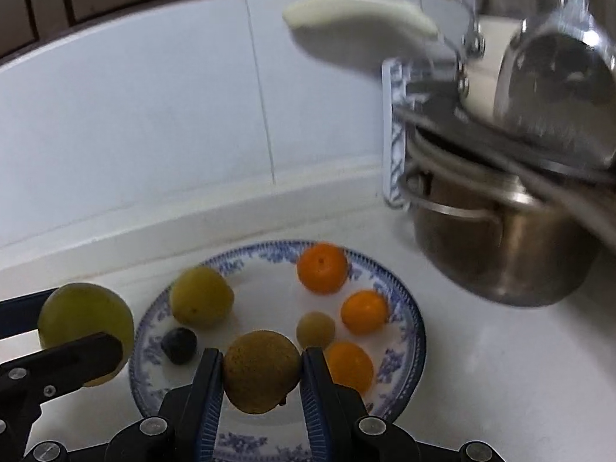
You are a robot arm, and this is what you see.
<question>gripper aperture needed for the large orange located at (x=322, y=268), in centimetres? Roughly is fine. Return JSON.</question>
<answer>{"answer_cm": 4}</answer>
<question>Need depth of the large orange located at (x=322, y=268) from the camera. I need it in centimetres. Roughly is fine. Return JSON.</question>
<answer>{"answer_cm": 27}</answer>
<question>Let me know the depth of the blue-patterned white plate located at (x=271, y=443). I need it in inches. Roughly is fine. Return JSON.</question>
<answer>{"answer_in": 7}</answer>
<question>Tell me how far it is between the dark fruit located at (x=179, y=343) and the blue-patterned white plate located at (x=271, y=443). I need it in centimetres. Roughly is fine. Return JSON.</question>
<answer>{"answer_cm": 10}</answer>
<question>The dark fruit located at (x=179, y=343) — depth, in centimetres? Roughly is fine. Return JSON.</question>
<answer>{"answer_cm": 24}</answer>
